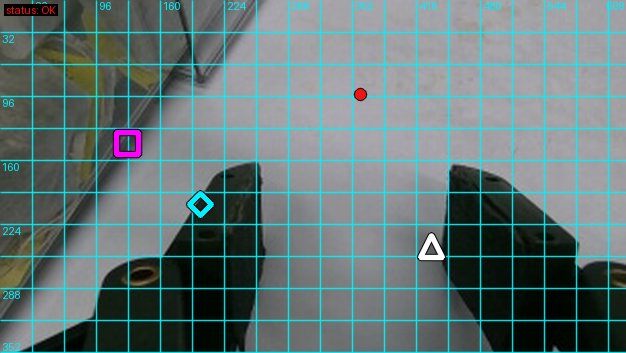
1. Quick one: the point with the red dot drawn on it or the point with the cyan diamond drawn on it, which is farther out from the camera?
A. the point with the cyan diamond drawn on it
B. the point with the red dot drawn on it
B
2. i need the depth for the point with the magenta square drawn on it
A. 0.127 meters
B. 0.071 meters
A
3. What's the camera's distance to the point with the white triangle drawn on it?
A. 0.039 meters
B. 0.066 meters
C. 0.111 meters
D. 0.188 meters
C
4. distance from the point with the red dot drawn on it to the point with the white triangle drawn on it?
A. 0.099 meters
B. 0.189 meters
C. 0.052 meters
C
